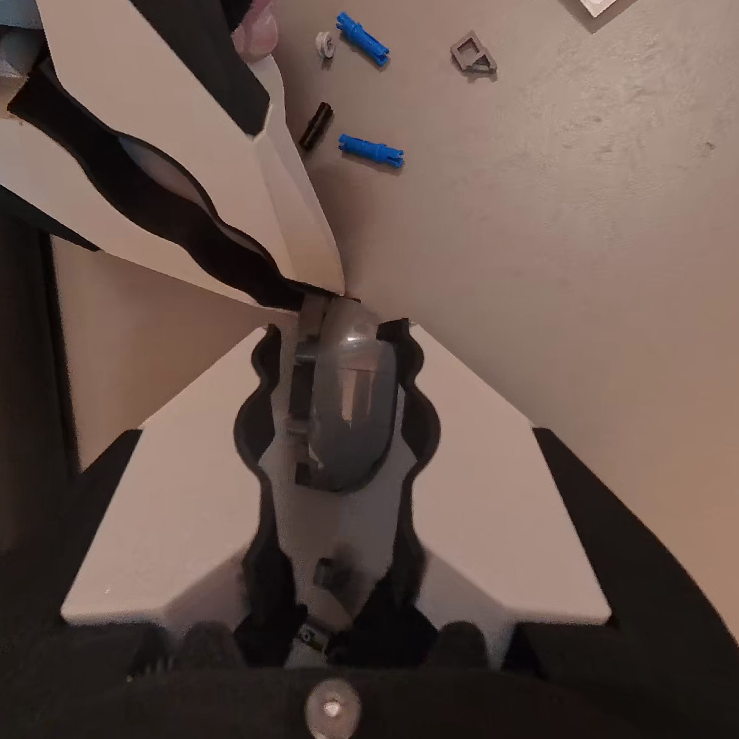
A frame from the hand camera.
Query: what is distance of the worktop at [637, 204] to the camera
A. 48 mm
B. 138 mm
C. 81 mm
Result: B. 138 mm
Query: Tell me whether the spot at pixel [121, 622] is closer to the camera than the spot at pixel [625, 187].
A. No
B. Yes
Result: B. Yes
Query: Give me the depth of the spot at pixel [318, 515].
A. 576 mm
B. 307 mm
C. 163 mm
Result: C. 163 mm
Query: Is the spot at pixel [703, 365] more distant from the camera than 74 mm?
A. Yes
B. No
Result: A. Yes
